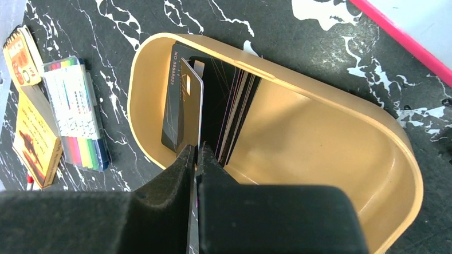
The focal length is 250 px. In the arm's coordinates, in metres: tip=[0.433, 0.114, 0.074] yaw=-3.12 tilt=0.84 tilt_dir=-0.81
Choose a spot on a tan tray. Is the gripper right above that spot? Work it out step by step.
Tan tray: pixel (319, 138)
Spot straight below the gripper: (230, 132)
Error right in the picture: about 0.056 m
Error up in the picture: about 0.003 m
Picture right, in the arm's axes = (cos(yaw), sin(yaw)) = (cos(-3.12), sin(-3.12)) = (-1.000, -0.022)
Picture up, in the arm's axes = (-sin(yaw), cos(yaw)) = (0.022, -1.000)
Move = error right * picture right + error up * picture up = 0.056 * (-1.000, -0.022) + 0.003 * (0.022, -1.000) = (-0.056, -0.004) m
New position = tip + move = (0.433, 0.114) + (-0.056, -0.004) = (0.377, 0.110) m
Length of the move = sqrt((-0.056)^2 + (-0.004)^2) = 0.056 m
Lined up (within 0.02 m)? 0.056 >= 0.02, so no
